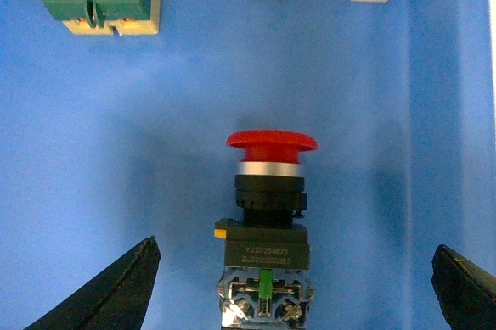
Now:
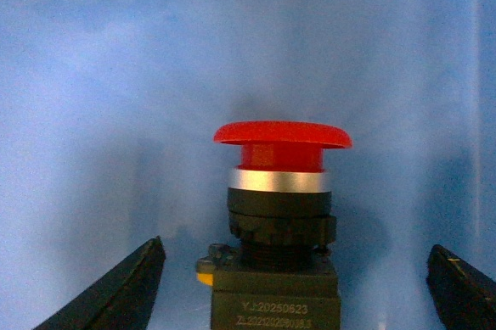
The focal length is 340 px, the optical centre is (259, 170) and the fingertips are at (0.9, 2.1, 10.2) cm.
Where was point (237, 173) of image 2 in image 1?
[242, 164]
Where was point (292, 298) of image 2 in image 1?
[278, 244]
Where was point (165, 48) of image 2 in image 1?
[187, 80]
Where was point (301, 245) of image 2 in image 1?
[284, 210]
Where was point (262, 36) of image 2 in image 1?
[258, 71]
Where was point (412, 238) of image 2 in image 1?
[363, 218]
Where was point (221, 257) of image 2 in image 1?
[229, 221]
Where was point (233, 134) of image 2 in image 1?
[239, 139]
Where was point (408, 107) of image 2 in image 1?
[360, 128]
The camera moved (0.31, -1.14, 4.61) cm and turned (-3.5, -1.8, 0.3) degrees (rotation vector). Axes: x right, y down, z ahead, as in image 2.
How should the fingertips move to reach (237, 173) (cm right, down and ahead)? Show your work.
Same point in image 1: (242, 164)
Lens distortion: small
Corrected for the turn = (242, 164) rotated by (3.5, 1.8, -0.3) degrees = (253, 143)
Shift in y = 143 − 173 = -30 px
Pixels from centre = 143 − 170 = -27 px
Depth = (focal length × move down − pixels from centre × move ahead) / shift = (340 × (-1.14) − (-27) × 4.61) / (-30) = (-387.6 − (-124.47)) / (-30) = -263.13 / (-30) = 8.8 cm
Right of the camera = (x − centre x) × depth / focal length = (237 − 259) × 8.8 / 340 = -0.6 cm
Down from the camera = (y − centre y) × depth / focal length = (173 − 170) × 8.8 / 340 = 0.1 cm
From the fingertips = (right, down, depth) − fingertips = (-0.6, 0.1, 8.8) − (0.9, 2.1, 10.2) = (-1.5, -2.0, -1.4) cm
Between the fingers? no
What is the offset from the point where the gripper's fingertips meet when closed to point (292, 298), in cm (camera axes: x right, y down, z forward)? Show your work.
Same point in image 1: (278, 244)
Lens distortion: small
Corrected for the turn = (278, 244) rotated by (3.5, 1.8, -0.3) degrees = (289, 223)
Shift in y = 223 − 298 = -75 px
Pixels from centre = 223 − 170 = 53 px
Depth = (focal length × move down − pixels from centre × move ahead) / shift = (340 × (-1.14) − 53 × 4.61) / (-75) = (-387.6 − 244.33) / (-75) = -631.93 / (-75) = 8.4 cm
Right of the camera = (x − centre x) × depth / focal length = (292 − 259) × 8.4 / 340 = 0.8 cm
Down from the camera = (y − centre y) × depth / focal length = (298 − 170) × 8.4 / 340 = 3.2 cm
From the fingertips = (right, down, depth) − fingertips = (0.8, 3.2, 8.4) − (0.9, 2.1, 10.2) = (-0.1, 1.1, -1.8) cm
Between the fingers? yes
